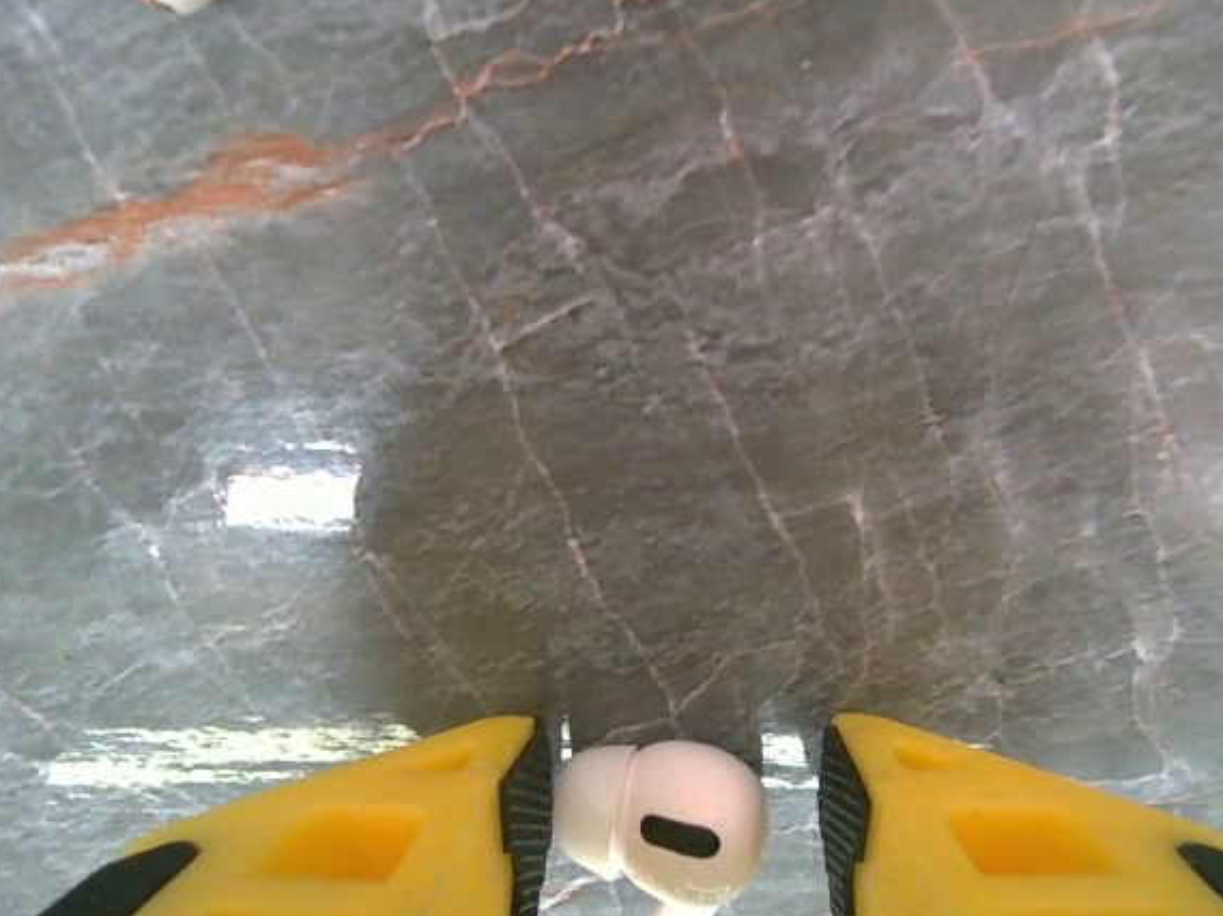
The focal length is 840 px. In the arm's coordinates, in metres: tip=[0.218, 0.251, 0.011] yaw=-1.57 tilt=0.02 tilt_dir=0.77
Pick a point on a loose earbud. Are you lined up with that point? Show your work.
Loose earbud: pixel (656, 824)
Going straight down, the gripper lands at: (686, 752)
Error right in the picture ≈ -0.002 m
Error up in the picture ≈ 0.002 m
Picture right, in the arm's axes = (cos(yaw), sin(yaw)) = (cos(-1.57), sin(-1.57)) = (0.001, -1.000)
Picture up, in the arm's axes = (-sin(yaw), cos(yaw)) = (1.000, 0.001)
Move = error right × picture right + error up × picture up = -0.002 × (0.001, -1.000) + 0.002 × (1.000, 0.001) = (0.002, 0.002) m
Target = tip + move = (0.218, 0.251) + (0.002, 0.002) = (0.220, 0.253) m
Distance to move = √(0.002² + 0.002²) = 0.003 m
Lined up (within 0.02 m)? 0.003 < 0.02, so yes
